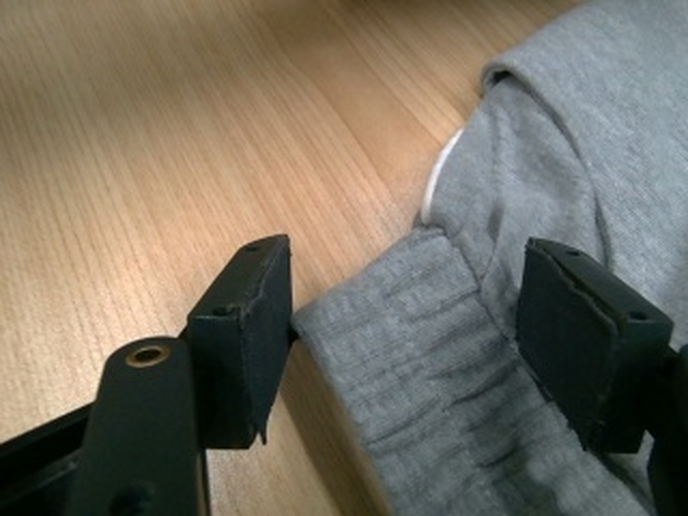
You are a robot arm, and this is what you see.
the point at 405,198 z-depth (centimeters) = 13.1
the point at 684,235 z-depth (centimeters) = 11.6
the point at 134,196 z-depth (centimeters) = 13.1
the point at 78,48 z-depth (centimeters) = 15.9
